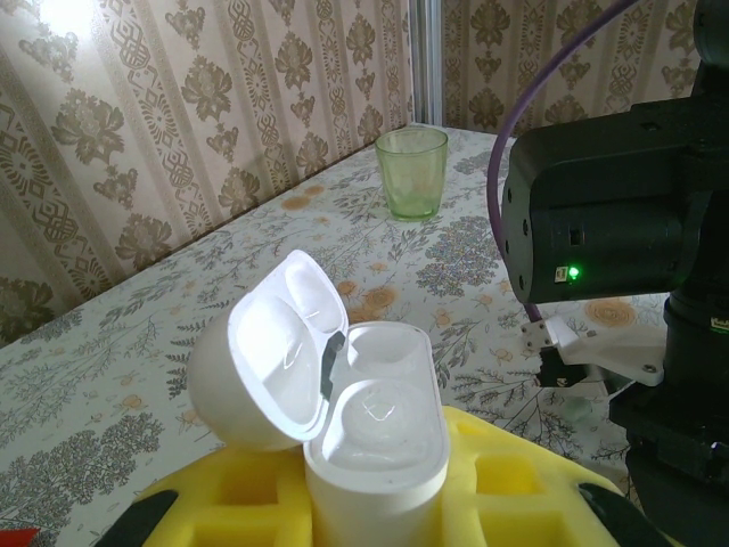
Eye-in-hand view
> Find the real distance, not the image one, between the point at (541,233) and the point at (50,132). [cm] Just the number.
46.7
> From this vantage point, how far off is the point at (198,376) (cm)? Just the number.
5.7
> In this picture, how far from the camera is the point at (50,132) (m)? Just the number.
0.422
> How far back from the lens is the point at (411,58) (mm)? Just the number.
797
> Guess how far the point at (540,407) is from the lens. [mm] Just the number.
313
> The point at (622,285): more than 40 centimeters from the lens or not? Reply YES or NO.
NO
